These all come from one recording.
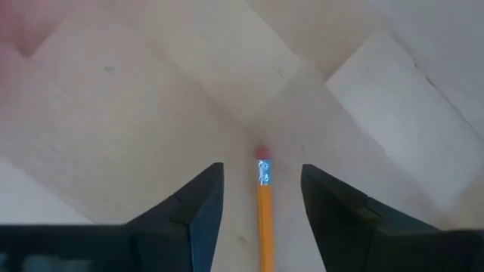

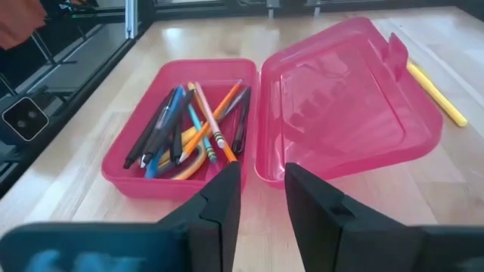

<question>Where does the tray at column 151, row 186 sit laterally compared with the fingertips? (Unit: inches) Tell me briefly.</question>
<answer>Looks like 3.5 in to the left.</answer>
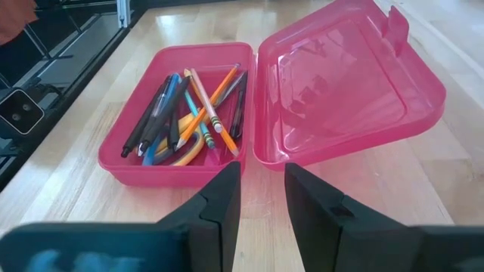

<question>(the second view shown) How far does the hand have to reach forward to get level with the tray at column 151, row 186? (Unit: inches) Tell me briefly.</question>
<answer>Close to 3.5 in.</answer>
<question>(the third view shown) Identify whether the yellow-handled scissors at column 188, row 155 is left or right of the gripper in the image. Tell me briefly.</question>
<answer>Confirmed: left.</answer>
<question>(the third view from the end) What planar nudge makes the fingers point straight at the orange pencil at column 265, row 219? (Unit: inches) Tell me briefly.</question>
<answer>It needs 0.1 in to the right and 1.4 in down.</answer>
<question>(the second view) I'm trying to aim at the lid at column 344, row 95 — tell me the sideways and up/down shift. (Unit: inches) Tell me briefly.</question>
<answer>Adjust 3.6 in to the right and 0.3 in up.</answer>
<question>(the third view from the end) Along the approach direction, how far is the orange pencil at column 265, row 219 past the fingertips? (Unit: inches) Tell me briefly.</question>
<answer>About 0.5 in.</answer>
